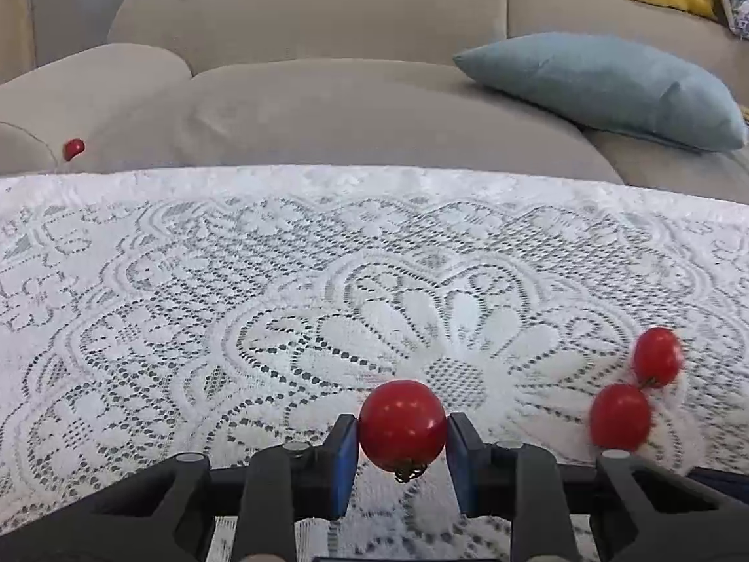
Q: Assuming grippers parked at each side edge of the image and the closer one picks things up, will the left gripper pick up the blue cushion at (602, 82)? Format: JSON
A: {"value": "no"}
Q: To slide the blue cushion at (602, 82) to the horizontal centre of the photo, which way should it move, left or right? Format: JSON
A: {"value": "left"}
